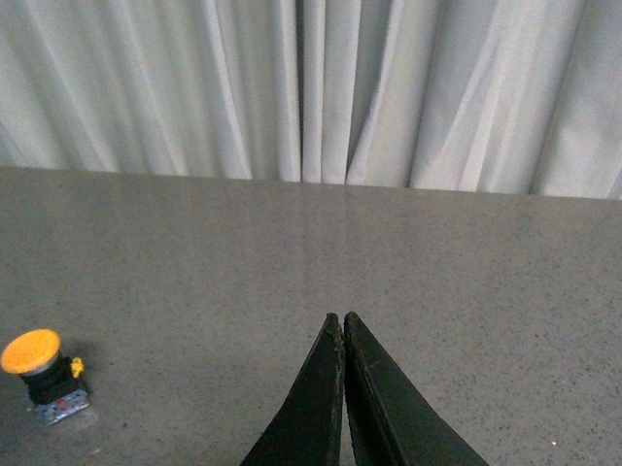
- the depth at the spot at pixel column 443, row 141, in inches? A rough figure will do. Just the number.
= 22
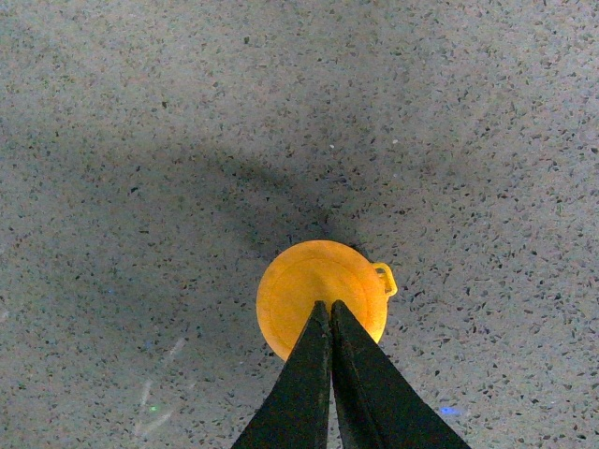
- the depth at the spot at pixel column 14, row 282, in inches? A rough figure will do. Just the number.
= 8
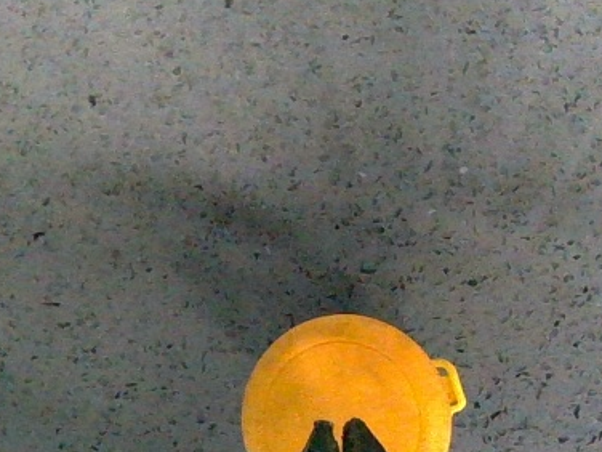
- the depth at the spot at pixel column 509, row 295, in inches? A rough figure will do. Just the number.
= 7
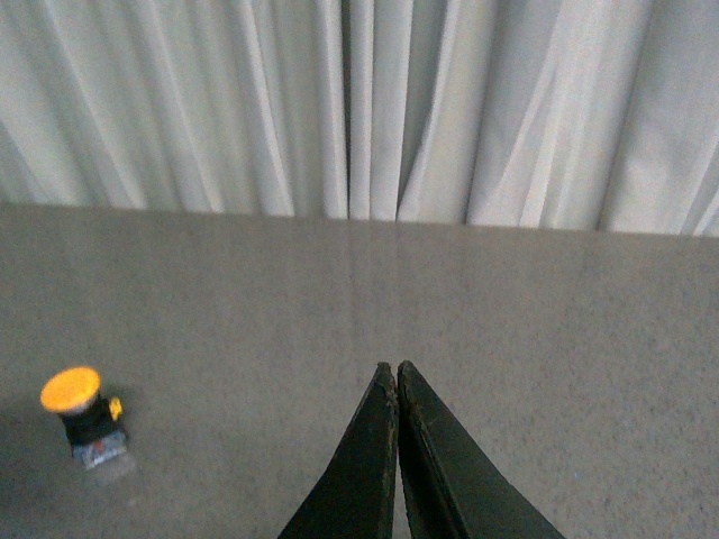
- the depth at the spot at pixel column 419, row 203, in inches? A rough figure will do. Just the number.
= 26
